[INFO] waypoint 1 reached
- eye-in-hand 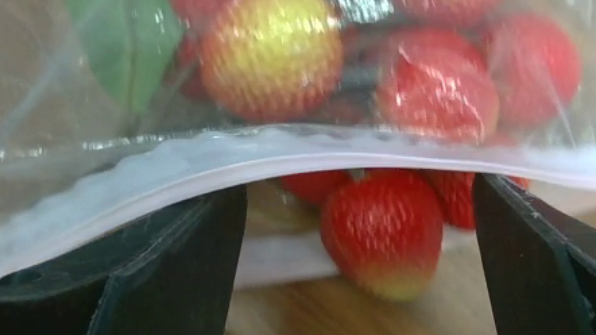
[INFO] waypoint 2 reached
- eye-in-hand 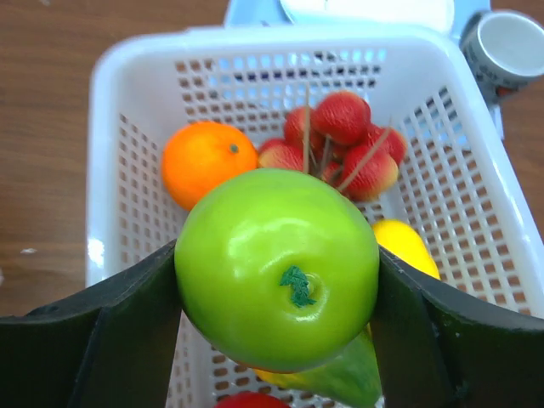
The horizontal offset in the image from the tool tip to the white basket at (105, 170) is 10.1 cm left.
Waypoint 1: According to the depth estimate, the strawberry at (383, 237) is 15.9 cm from the camera.
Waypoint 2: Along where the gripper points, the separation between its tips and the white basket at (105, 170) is 6.1 cm.
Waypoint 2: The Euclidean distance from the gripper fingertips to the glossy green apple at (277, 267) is 5.1 cm.
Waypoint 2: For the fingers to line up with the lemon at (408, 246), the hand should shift 9.3 cm right.
